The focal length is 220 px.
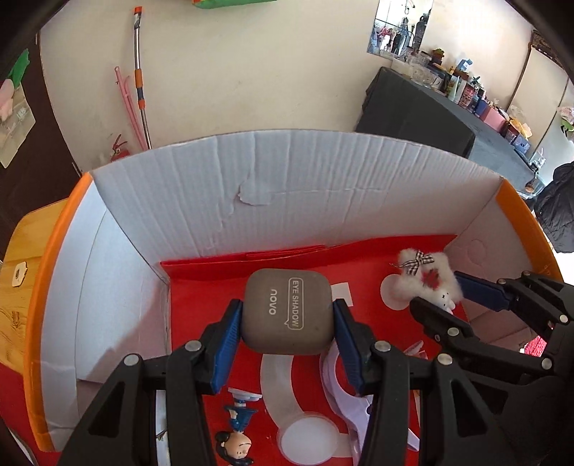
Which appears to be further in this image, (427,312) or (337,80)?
(337,80)

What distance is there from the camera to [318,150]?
94mm

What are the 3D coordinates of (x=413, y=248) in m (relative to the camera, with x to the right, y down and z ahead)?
(0.114, -0.001, 0.176)

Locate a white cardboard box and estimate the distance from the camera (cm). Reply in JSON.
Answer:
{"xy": [287, 186], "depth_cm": 10.8}

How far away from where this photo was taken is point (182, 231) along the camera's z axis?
4.51 inches

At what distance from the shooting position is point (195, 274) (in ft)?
0.480

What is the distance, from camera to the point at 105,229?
80 mm

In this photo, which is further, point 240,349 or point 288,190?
point 240,349

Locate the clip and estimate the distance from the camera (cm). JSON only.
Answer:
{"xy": [427, 278], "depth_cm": 13.9}

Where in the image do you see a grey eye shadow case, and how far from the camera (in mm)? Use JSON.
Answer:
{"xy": [287, 310], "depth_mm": 107}

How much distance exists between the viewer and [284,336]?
9.9cm

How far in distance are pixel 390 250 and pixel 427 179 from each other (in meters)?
0.074

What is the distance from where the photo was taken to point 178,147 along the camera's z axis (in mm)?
76

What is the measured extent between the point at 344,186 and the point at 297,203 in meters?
0.028

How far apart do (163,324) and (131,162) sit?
111mm

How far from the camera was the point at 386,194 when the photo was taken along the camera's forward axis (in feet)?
0.402

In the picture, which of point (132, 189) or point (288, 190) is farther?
point (288, 190)

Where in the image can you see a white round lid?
(309,439)

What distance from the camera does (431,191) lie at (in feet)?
0.404

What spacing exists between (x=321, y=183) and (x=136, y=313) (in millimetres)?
127

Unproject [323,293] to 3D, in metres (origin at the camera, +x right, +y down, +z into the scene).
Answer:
(0.019, 0.024, 0.114)
